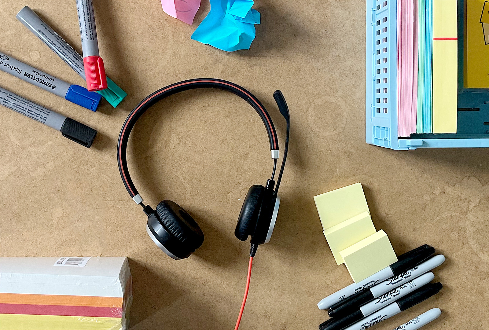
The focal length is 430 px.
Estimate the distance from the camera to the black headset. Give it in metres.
~0.418 m
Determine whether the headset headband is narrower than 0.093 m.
nope
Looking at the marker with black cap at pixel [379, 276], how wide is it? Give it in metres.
~0.010 m
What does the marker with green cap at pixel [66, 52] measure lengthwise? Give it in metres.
~0.139 m
